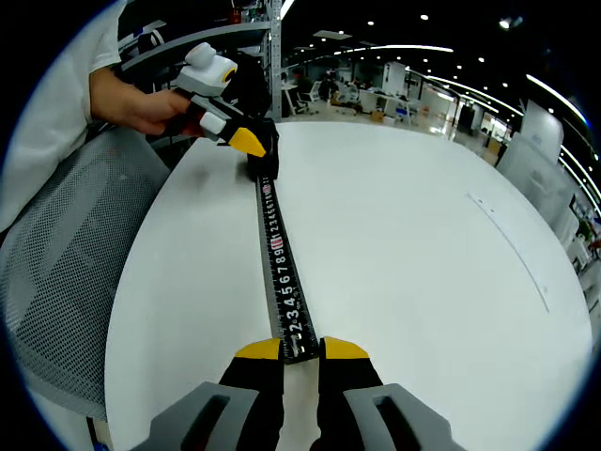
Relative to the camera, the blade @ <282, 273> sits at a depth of 16.4 cm.
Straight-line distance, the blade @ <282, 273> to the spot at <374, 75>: 609.6 cm.
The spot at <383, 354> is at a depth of 11.7 cm.
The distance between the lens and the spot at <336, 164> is 33.5 cm.
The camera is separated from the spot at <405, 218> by 22.8 cm.
